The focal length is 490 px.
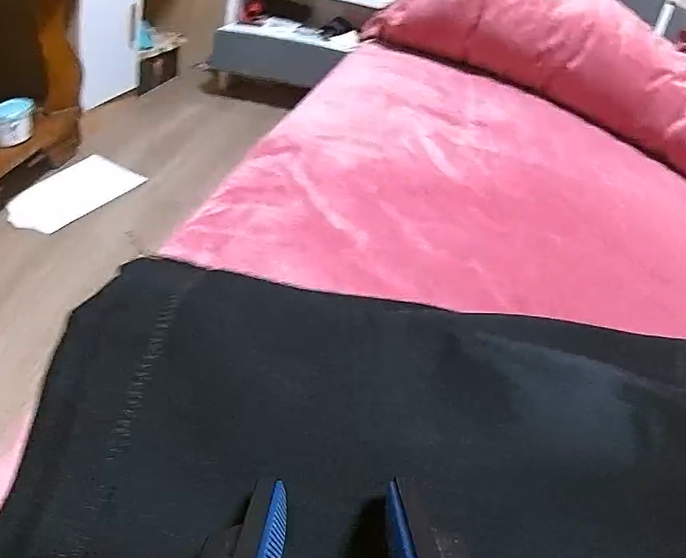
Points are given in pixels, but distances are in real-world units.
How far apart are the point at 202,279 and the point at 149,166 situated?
3.851 feet

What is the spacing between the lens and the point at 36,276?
0.830 m

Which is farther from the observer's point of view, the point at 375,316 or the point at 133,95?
the point at 133,95

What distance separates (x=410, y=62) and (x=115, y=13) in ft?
3.302

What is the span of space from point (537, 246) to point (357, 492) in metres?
0.235

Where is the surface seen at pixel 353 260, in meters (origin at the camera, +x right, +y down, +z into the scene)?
(0.006, -0.010, 0.254)

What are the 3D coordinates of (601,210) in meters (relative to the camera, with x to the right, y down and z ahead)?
(0.223, -0.067, 0.379)

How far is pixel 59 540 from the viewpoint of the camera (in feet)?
0.296

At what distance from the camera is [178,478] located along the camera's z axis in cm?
11.1

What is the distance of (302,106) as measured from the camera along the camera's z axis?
44.9 centimetres

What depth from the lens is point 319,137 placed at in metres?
0.374

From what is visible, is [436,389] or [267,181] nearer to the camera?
[436,389]

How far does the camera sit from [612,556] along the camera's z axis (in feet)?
0.388

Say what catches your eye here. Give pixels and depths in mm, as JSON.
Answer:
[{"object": "pants", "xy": [425, 409], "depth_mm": 145}, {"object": "bed", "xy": [505, 203], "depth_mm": 339}]

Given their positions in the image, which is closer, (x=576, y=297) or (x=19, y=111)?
(x=576, y=297)

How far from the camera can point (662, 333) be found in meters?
0.264

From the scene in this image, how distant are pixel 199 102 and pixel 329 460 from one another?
1674mm

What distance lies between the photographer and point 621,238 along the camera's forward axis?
34.8 cm
